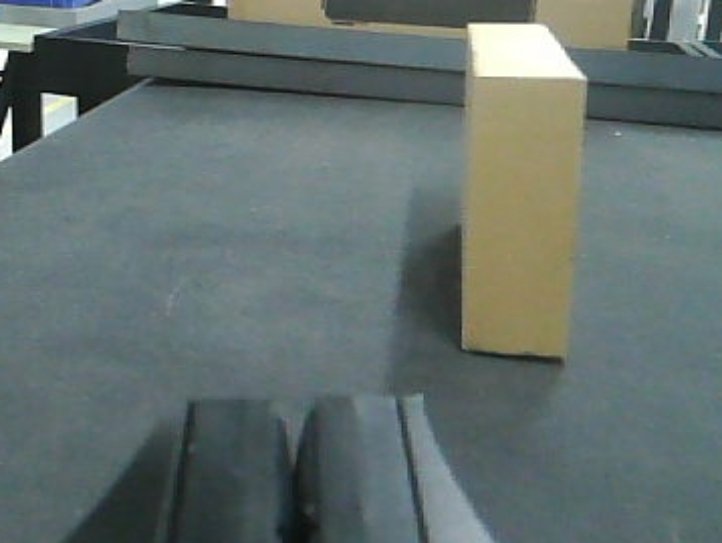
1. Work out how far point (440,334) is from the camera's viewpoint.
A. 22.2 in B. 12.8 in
A. 22.2 in
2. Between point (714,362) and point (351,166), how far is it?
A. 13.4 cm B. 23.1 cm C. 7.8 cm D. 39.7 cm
D. 39.7 cm
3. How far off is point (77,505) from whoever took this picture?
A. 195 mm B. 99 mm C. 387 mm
C. 387 mm
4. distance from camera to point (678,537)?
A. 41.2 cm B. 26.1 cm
A. 41.2 cm
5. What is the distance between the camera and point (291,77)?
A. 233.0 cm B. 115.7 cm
B. 115.7 cm
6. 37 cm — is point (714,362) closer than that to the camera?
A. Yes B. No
B. No
